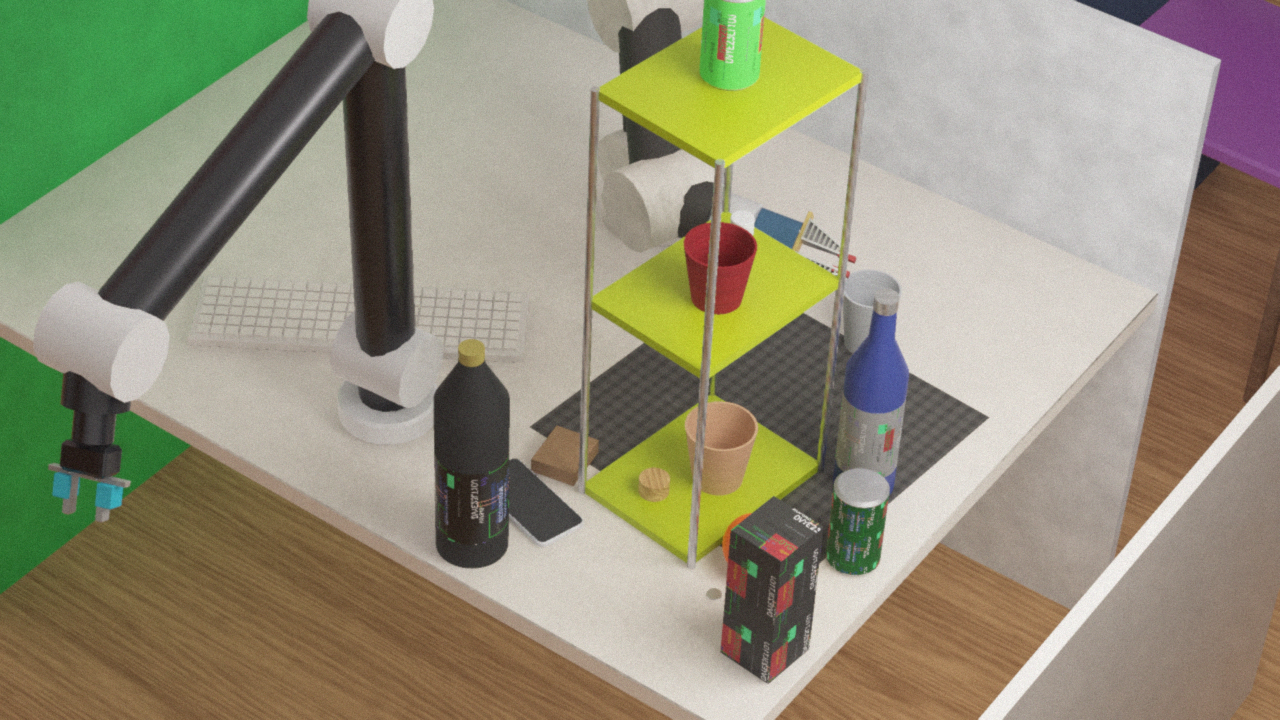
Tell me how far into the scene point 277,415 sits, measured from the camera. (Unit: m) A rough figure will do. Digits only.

3.5

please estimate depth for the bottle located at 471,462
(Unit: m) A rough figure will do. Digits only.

3.2

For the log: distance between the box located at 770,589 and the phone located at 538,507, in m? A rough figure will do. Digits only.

0.4

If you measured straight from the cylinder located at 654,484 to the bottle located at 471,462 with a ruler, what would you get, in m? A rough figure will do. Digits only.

0.3

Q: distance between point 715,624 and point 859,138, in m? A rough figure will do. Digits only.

0.6

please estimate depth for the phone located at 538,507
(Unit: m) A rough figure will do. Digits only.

3.4

